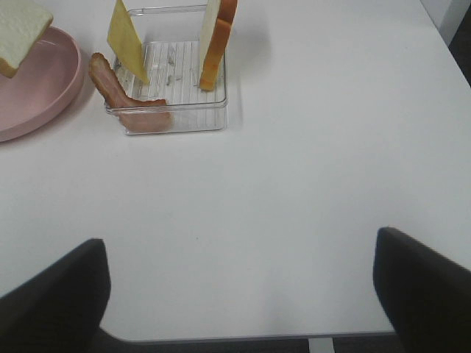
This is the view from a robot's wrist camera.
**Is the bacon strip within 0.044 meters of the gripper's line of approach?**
No.

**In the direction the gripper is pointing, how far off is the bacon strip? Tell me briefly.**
Estimated 0.311 meters.

